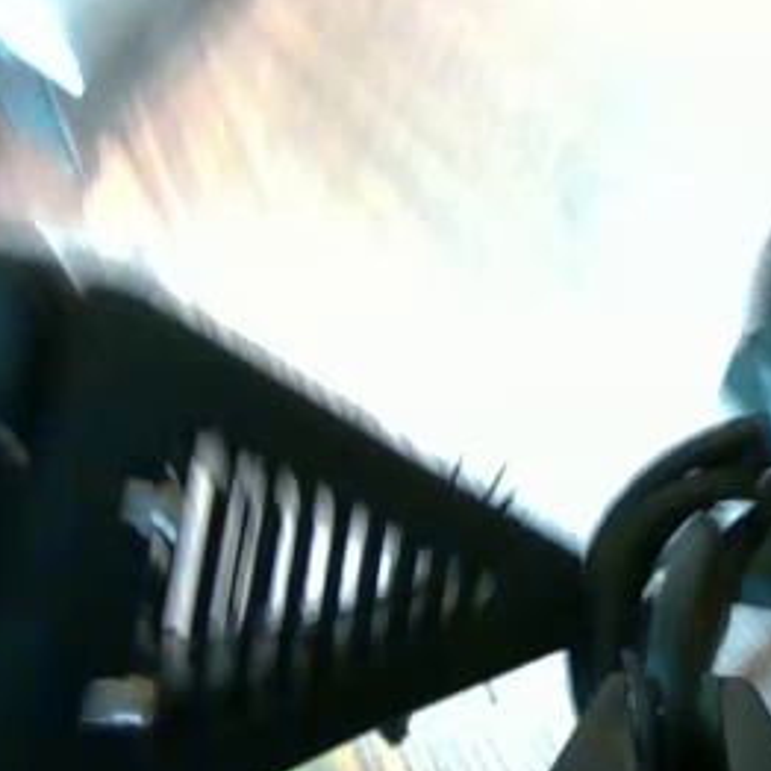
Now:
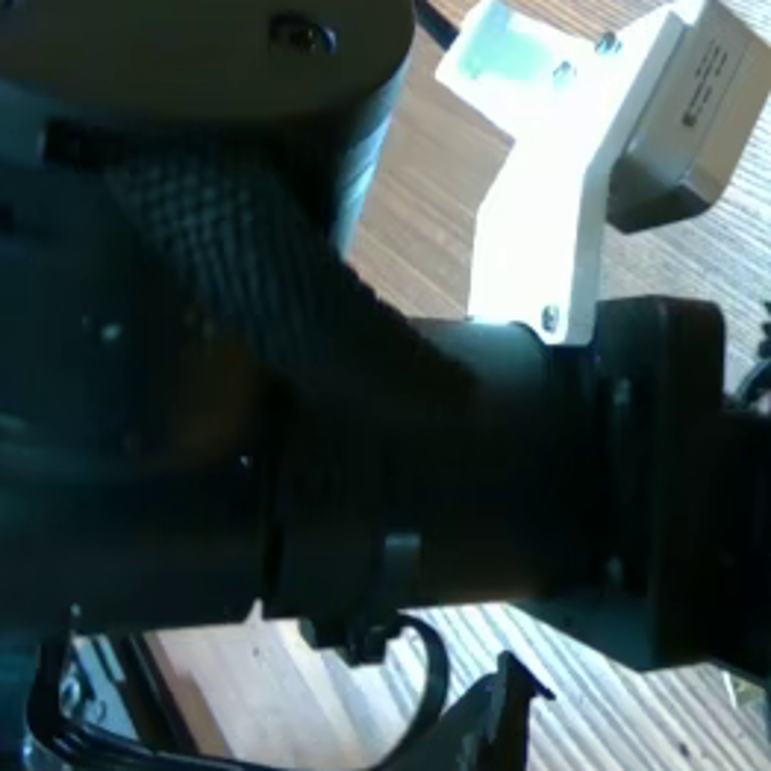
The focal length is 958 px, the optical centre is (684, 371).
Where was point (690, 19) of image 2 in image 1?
moved
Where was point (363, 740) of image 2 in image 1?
hidden
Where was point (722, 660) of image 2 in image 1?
moved
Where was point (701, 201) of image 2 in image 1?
moved
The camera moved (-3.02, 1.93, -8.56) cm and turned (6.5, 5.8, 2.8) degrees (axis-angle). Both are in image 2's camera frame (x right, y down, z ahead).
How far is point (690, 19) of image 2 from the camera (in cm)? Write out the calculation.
Match in image 1: it moved, so can't triangulate
Depth by eye ≈ 18.9 cm
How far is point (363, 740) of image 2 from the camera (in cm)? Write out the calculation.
Match in image 1: hidden, so can't triangulate
Depth by eye ≈ 39.2 cm
